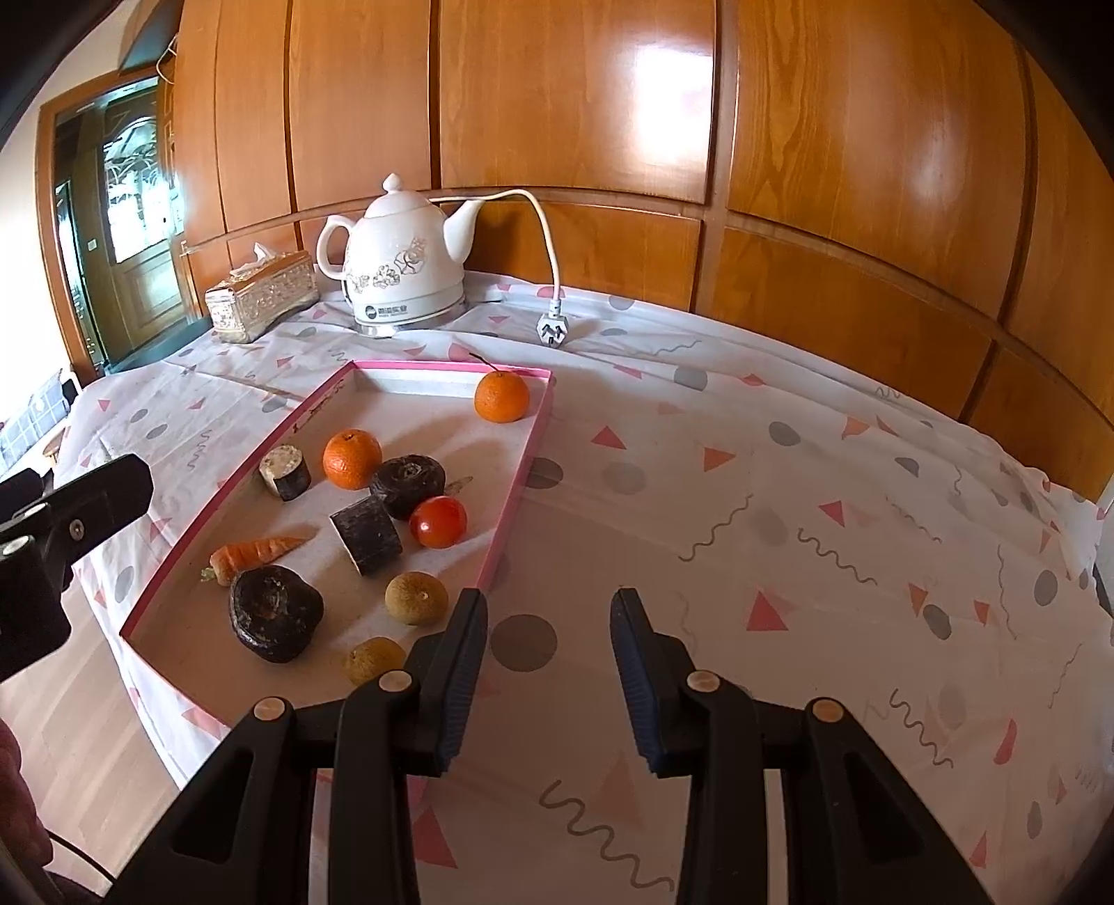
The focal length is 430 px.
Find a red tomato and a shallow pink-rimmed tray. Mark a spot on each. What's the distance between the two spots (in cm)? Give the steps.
Red tomato: at (438, 523), depth ≈ 21.6 cm
Shallow pink-rimmed tray: at (416, 406), depth ≈ 33.7 cm
Difference across the image ≈ 9.9 cm
Depth difference = 33.7 - 21.6 = 12.1 cm
Total distance = sqrt(difference across the image^2 + depth difference^2) = sqrt(9.9^2 + 12.1^2) = 15.6 cm
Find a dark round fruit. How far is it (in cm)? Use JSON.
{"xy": [276, 610], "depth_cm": 16.6}
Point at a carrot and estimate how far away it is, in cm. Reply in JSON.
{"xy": [230, 560], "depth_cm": 19.1}
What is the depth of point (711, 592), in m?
0.217
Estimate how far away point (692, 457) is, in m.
0.305
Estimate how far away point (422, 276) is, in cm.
43.5
